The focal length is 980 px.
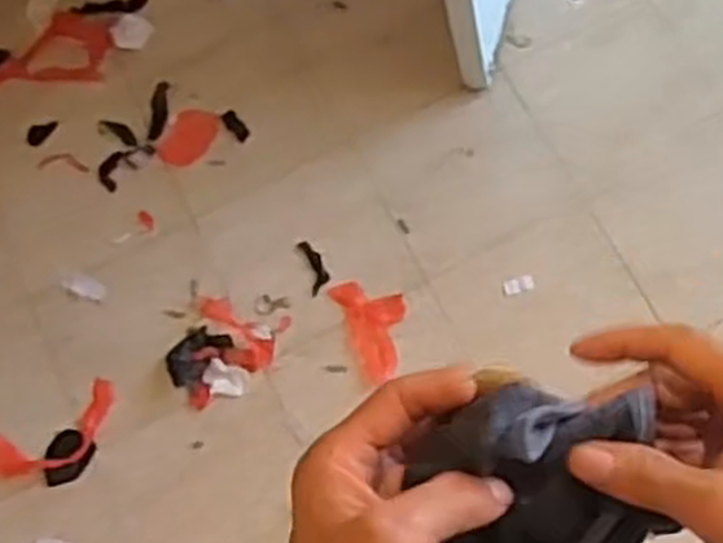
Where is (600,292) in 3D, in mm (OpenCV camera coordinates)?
(375, 31, 1506)

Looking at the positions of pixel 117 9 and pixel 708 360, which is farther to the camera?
pixel 117 9

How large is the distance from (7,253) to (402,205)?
0.654 metres

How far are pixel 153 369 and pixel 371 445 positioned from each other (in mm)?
1312

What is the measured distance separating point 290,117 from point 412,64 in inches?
9.18

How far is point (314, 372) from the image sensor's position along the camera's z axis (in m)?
1.597

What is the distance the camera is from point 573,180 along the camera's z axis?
1.604 meters

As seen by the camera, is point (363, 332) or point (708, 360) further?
point (363, 332)

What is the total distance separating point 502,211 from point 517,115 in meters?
0.187

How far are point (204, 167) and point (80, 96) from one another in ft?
0.888

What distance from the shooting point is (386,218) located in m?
1.677

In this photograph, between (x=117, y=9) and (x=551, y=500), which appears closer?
(x=551, y=500)

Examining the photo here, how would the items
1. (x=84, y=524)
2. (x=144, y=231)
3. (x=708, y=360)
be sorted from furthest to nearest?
1. (x=144, y=231)
2. (x=84, y=524)
3. (x=708, y=360)

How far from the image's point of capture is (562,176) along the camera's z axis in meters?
1.618

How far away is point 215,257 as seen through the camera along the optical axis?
5.578 ft

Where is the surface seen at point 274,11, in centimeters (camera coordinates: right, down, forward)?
(-14.5, -46.5, 188.8)

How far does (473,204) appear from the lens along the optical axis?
5.419 ft

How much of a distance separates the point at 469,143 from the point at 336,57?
30.1 centimetres

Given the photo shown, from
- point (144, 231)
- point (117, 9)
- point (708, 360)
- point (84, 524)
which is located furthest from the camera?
point (117, 9)

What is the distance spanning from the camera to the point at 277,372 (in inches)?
63.01

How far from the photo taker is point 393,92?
178.7cm

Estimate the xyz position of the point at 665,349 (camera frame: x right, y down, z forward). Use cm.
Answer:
(12.0, 3.0, 37.2)

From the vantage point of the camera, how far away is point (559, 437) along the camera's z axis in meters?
0.354
